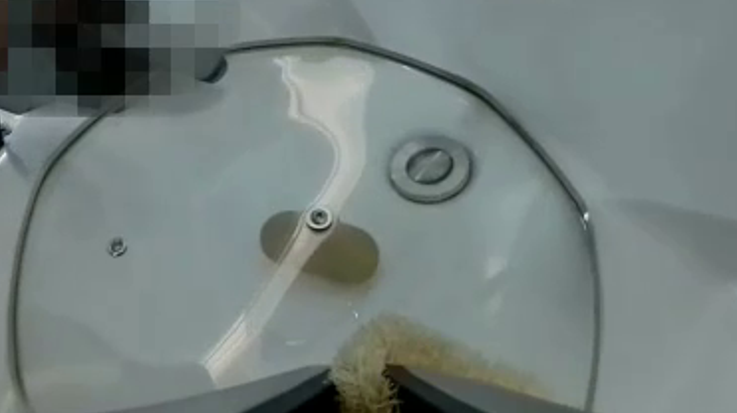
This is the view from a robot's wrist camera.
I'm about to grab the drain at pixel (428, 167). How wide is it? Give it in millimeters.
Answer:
around 61 mm
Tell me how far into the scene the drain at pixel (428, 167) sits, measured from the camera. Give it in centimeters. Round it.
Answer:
around 22 cm
